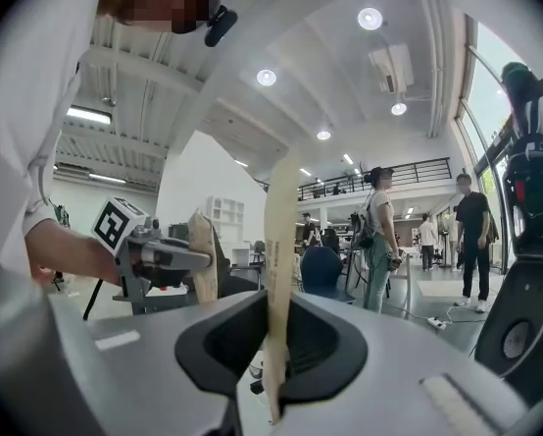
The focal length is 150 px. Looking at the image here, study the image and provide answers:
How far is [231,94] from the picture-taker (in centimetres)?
435.2

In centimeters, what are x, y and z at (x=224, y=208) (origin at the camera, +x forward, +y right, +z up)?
(378.8, -122.2, 24.5)

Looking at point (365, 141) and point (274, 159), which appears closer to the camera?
point (365, 141)

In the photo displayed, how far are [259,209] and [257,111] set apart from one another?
13.273ft

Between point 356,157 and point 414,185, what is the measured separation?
269.4cm

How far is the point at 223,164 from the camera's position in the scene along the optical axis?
3.952m

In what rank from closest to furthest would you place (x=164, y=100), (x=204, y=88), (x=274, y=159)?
(x=204, y=88) → (x=164, y=100) → (x=274, y=159)

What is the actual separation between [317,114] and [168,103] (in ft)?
18.447

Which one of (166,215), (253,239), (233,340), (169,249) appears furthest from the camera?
(253,239)

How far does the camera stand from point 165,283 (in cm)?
19.8

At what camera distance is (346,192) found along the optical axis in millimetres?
5575

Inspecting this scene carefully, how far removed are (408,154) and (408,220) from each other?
3473 mm

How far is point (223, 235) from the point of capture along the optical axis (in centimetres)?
371.6

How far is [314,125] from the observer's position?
575.6cm

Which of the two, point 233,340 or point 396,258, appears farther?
point 396,258

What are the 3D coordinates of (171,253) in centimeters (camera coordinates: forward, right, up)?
(19.1, -14.7, -5.2)

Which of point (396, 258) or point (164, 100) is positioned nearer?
point (396, 258)

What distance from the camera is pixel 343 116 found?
4954 mm

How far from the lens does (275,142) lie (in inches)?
271.76

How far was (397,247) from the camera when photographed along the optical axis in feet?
3.105

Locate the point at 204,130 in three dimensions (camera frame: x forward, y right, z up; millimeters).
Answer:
(5857, -3078, 3981)

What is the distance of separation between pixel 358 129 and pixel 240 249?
22.123ft
